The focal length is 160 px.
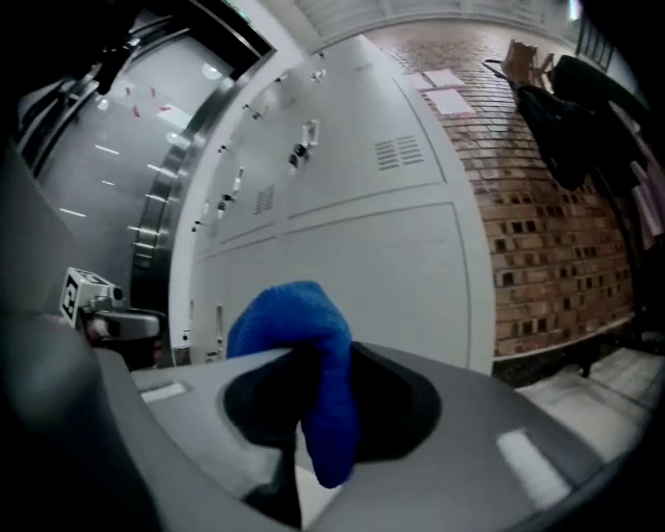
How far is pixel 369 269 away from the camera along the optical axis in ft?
0.65

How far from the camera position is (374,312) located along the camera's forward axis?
186 mm

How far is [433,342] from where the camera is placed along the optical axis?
0.15 meters

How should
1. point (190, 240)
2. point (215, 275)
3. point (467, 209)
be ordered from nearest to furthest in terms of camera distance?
point (467, 209) → point (215, 275) → point (190, 240)

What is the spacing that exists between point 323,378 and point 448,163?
279mm

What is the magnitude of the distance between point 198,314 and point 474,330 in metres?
0.72

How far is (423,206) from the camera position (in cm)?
17.6

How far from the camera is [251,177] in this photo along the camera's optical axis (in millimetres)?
401

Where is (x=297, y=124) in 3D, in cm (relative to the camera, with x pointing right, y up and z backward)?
(-10.3, 40.1, -35.7)

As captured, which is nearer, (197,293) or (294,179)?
(294,179)

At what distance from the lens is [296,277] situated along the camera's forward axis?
251 millimetres

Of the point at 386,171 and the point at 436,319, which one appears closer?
the point at 436,319

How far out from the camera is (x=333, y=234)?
23.2 cm

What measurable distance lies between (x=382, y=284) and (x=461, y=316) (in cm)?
9.8

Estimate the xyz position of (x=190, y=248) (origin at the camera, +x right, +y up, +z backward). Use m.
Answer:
(-0.659, 0.069, -0.575)

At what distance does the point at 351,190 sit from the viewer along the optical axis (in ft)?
0.75

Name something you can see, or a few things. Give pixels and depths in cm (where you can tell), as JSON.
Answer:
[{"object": "blue cloth", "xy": [334, 400], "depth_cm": 8.8}, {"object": "brick wall", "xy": [551, 240]}]

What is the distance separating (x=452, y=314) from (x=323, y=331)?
0.482 feet
